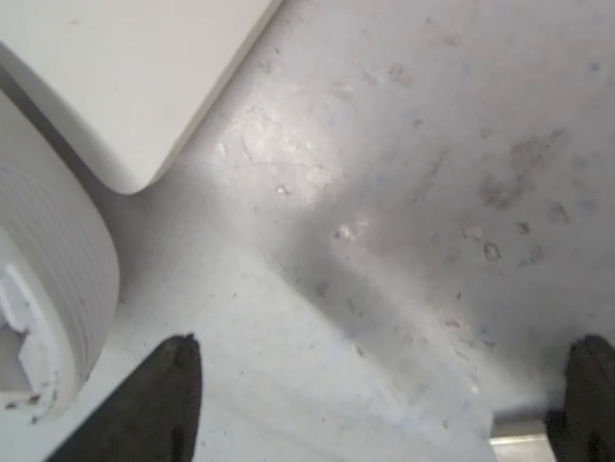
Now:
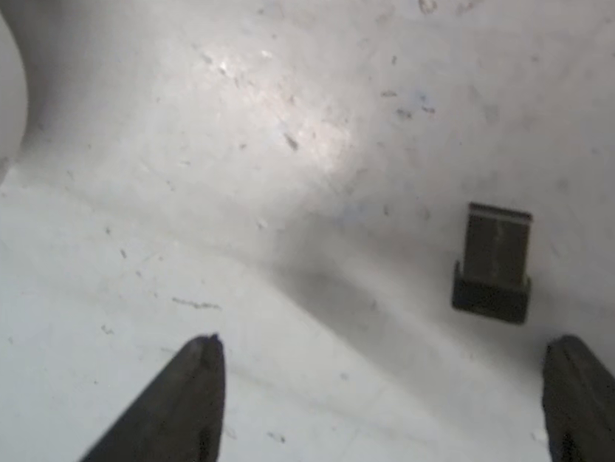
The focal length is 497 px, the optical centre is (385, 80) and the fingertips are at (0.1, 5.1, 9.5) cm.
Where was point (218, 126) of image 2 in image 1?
[290, 326]
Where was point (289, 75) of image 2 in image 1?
[360, 293]
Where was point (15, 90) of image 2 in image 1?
[111, 288]
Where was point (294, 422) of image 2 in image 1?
out of view
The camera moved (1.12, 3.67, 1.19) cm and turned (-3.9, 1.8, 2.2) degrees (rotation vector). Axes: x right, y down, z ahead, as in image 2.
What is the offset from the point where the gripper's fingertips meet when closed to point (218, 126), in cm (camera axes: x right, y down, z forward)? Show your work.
In image 1: (290, 326)
Lens distortion: small, but non-square pixels can throw off triangulation
Depth ≈ 10.5 cm
Right of the camera = (x - centre x) · depth / focal length = (218 - 385) · 10.5 / 497 = -3.5 cm
Down from the camera = (y - centre y) · depth / focal length = (126 - 80) · 10.5 / 497 = 1.0 cm
From the fingertips = (right, down, depth) - fingertips = (-3.5, 1.0, 10.5) - (0.1, 5.1, 9.5) = (-3.6, -4.1, 1.0) cm
Is that point where the fingertips would close? no
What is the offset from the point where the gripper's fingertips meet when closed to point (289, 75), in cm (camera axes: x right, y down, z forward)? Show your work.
In image 1: (360, 293)
Lens distortion: small, but non-square pixels can throw off triangulation
Depth ≈ 9.8 cm
Right of the camera = (x - centre x) · depth / focal length = (289 - 385) · 9.8 / 497 = -1.9 cm
Down from the camera = (y - centre y) · depth / focal length = (75 - 80) · 9.8 / 497 = -0.1 cm
From the fingertips = (right, down, depth) - fingertips = (-1.9, -0.1, 9.8) - (0.1, 5.1, 9.5) = (-2.0, -5.2, 0.3) cm
Is that point where the fingertips would close? no
